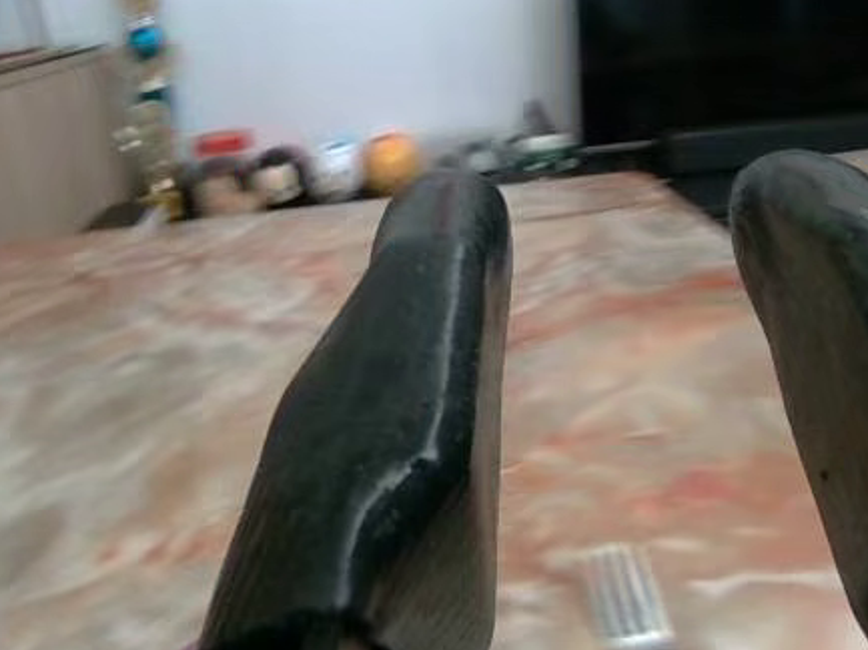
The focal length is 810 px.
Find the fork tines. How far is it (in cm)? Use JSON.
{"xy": [628, 602], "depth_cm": 33.7}
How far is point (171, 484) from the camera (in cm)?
44.2
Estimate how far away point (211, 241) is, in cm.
87.6
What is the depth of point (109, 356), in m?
0.608
